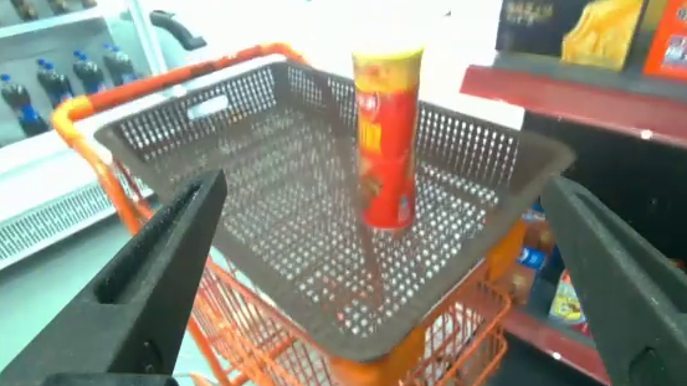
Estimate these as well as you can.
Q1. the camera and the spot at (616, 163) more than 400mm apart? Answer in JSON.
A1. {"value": true}

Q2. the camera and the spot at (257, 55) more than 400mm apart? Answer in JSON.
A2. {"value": true}

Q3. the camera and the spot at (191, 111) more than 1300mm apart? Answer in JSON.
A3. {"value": false}

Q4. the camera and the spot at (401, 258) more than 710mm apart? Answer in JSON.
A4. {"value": false}

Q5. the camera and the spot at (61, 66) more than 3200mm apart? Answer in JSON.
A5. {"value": false}

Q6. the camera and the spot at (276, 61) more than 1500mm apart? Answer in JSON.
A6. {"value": false}

